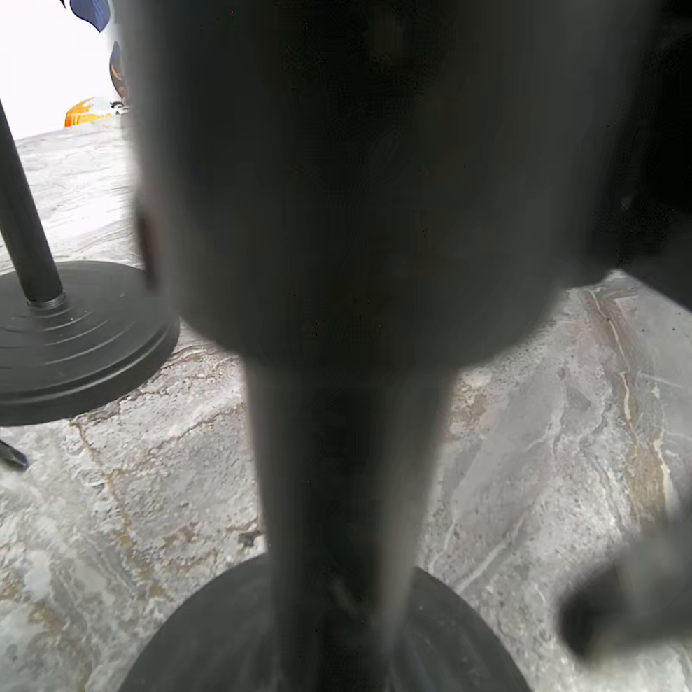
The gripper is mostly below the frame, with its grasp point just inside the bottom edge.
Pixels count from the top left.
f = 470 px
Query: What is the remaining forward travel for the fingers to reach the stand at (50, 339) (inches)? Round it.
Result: Approximately 5 inches.
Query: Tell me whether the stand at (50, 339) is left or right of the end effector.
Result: Left.
